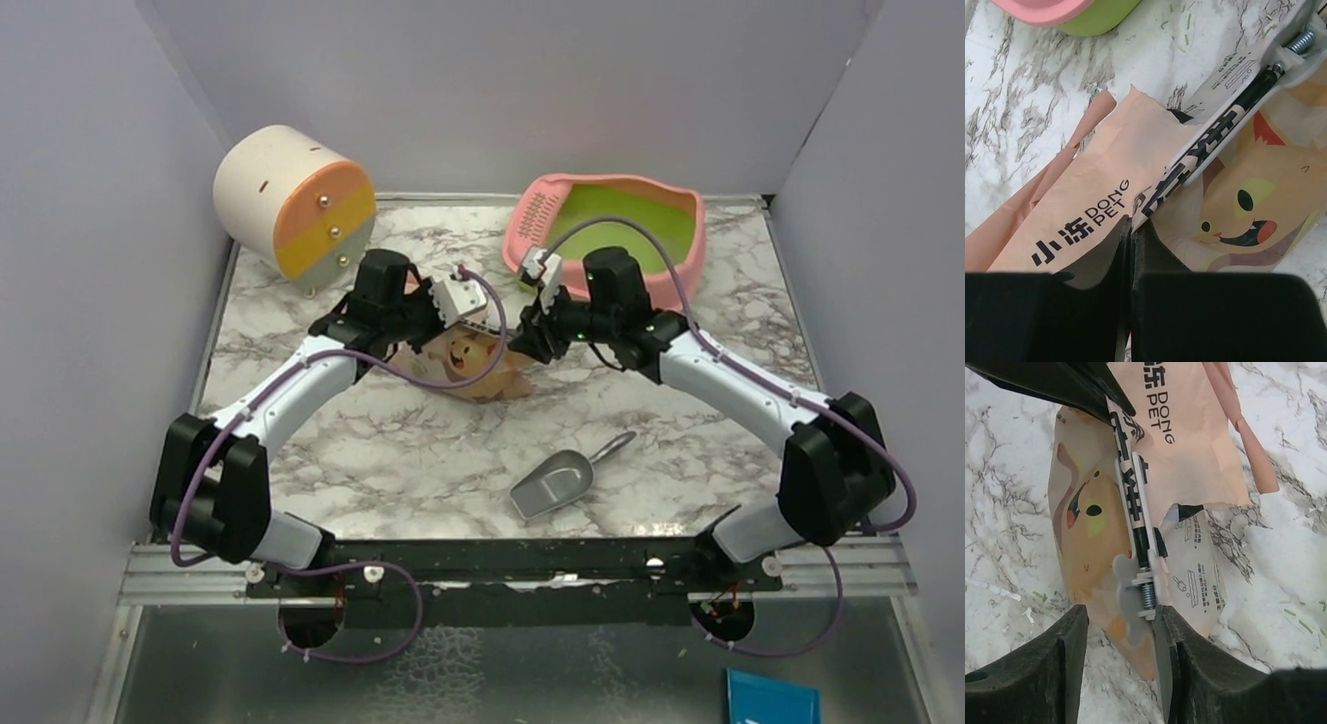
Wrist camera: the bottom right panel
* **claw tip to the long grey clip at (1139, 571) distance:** 1.4 inches
